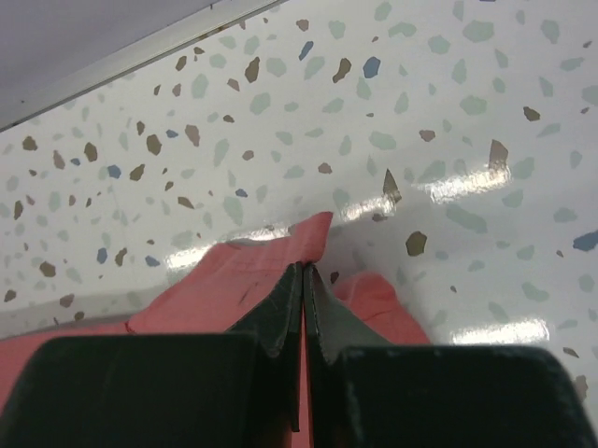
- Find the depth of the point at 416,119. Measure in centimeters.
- It's about 26.7 centimeters away.
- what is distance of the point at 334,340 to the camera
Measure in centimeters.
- 7.6 centimeters from the camera.
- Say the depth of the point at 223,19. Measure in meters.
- Depth: 0.302 meters.
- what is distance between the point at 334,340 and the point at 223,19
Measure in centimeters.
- Best guess: 30.9 centimeters.
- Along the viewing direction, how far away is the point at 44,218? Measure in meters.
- Depth: 0.366 meters.
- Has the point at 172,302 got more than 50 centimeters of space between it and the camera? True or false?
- False
